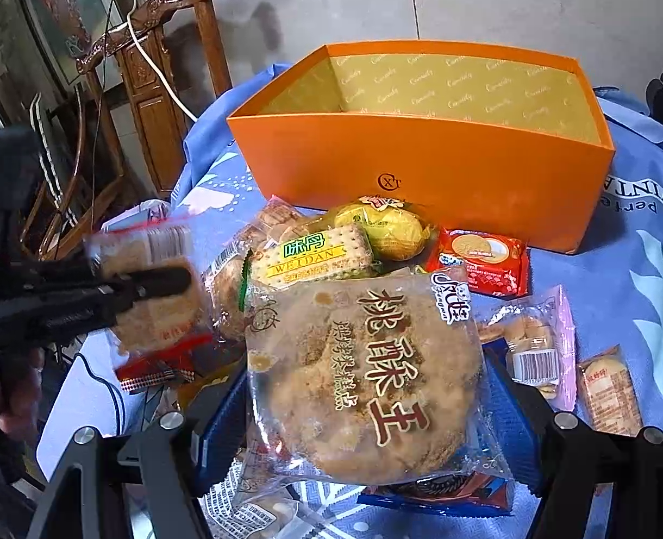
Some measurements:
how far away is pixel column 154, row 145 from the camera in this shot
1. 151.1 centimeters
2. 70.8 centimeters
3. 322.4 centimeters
2.
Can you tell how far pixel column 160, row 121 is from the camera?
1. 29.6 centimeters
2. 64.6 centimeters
2.
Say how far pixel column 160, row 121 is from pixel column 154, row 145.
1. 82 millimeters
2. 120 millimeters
1.
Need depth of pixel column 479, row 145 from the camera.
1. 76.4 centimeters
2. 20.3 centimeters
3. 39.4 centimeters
2.
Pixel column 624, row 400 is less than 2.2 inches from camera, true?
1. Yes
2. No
2.
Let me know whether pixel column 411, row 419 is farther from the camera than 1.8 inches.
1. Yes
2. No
1.
